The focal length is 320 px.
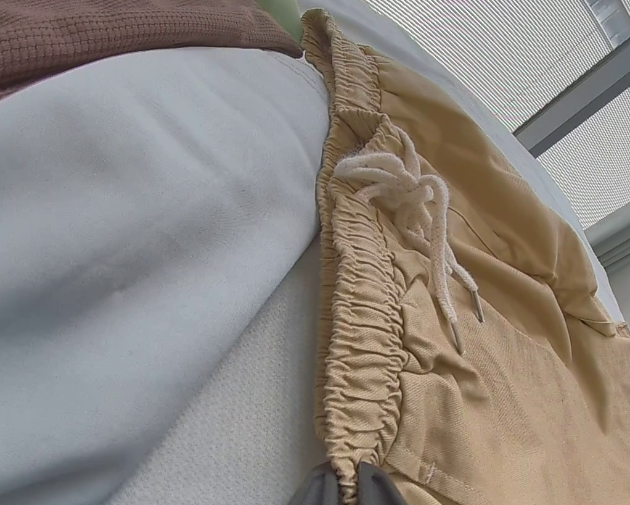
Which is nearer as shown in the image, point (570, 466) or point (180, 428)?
point (180, 428)

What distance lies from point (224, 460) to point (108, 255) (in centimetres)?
6.3

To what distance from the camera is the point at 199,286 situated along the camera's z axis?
9.1 centimetres

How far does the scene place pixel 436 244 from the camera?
0.149 metres

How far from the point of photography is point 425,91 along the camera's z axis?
0.182 meters

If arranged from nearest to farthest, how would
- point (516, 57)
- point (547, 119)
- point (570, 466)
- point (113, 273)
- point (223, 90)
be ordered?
point (113, 273) < point (223, 90) < point (570, 466) < point (516, 57) < point (547, 119)

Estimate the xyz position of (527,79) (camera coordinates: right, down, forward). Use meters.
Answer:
(0.856, -0.753, 1.103)

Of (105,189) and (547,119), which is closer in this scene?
(105,189)

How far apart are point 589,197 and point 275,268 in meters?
1.934

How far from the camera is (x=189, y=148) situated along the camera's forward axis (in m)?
0.097

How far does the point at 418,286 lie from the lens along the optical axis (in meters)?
0.138

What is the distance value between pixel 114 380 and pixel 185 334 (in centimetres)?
2.3

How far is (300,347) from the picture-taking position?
113mm

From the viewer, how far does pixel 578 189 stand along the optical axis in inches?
52.48

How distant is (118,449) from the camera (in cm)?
6.0

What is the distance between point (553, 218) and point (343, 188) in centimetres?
18.5

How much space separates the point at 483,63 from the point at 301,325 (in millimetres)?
1405

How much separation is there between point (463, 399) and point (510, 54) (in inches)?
56.40

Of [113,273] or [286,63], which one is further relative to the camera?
[286,63]

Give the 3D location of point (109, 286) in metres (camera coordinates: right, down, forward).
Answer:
(-0.050, 0.007, 0.071)

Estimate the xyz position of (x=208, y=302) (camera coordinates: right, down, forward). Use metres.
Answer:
(-0.031, 0.014, 0.091)

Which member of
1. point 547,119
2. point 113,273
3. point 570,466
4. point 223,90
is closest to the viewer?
point 113,273

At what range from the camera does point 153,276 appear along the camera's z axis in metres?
0.081
